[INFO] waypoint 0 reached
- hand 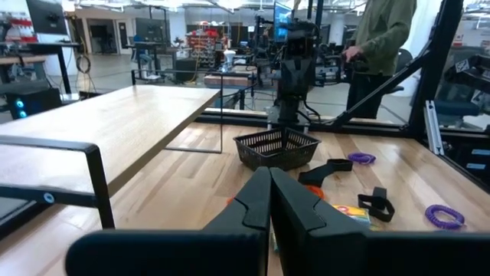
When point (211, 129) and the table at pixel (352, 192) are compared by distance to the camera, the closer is the table at pixel (352, 192).
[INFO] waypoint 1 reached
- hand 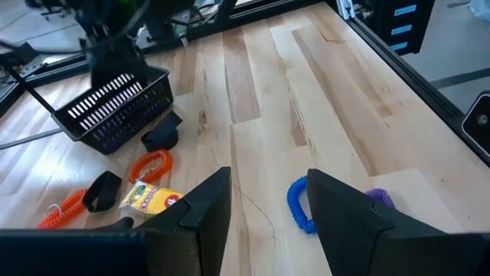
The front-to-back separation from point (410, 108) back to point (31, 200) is 5.1cm.
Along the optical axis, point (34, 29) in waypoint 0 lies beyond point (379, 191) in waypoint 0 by 224.7cm.
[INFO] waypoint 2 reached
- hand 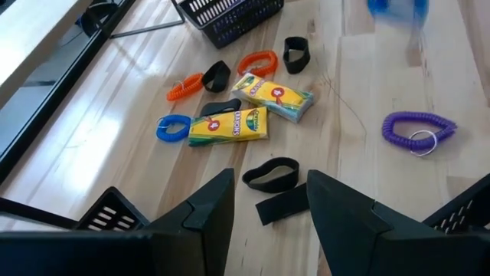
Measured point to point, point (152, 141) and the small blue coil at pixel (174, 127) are 3.6cm apart.
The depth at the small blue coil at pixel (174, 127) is 33.3cm.
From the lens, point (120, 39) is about 53.6cm away.
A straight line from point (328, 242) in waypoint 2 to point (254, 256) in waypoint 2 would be 15.1cm long.
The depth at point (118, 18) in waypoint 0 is 373.7cm.
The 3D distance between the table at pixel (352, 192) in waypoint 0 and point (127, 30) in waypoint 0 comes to 430.2cm.
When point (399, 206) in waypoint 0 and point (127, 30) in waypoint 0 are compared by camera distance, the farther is point (127, 30) in waypoint 0.
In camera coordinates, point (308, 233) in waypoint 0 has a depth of 6.0cm.
